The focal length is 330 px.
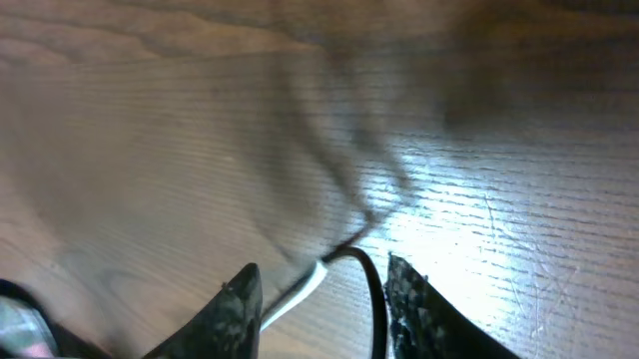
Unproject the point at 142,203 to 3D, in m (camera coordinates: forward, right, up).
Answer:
(0.235, -0.127, -0.019)

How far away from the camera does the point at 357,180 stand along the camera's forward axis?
14.0cm

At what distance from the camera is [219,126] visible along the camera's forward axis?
0.549ft

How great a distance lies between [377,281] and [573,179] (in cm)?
9.1

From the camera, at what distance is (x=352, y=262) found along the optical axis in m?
0.160

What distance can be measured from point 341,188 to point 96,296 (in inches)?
14.28

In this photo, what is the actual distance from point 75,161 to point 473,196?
291 mm

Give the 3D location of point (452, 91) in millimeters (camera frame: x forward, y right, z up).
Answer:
(109, 46, 29)

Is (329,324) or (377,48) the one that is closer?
(377,48)

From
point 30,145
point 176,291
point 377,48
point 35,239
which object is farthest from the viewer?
point 35,239

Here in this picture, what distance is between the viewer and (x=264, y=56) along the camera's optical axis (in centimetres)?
13.9

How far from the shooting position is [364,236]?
5.91 inches

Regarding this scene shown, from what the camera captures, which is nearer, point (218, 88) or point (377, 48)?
point (377, 48)

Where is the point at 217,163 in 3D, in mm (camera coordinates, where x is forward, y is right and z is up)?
(179, -55, 8)

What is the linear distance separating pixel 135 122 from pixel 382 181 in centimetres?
15.9

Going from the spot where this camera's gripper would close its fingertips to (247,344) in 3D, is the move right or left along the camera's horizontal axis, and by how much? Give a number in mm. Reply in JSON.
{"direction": "left", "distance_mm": 18}

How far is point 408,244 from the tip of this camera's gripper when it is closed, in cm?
6.1

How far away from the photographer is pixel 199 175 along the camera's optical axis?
0.625 ft

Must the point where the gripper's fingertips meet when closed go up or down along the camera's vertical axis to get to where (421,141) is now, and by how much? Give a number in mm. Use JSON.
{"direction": "up", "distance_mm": 49}

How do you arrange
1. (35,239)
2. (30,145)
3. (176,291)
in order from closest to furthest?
1. (176,291)
2. (30,145)
3. (35,239)

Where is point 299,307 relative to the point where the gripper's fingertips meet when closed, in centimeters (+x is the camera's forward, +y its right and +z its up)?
(9.9, -1.0, -4.3)

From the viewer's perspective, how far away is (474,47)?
0.101m

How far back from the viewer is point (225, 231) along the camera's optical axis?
0.655 ft

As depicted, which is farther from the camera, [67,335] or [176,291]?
[67,335]

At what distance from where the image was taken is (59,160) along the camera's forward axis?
0.897 ft
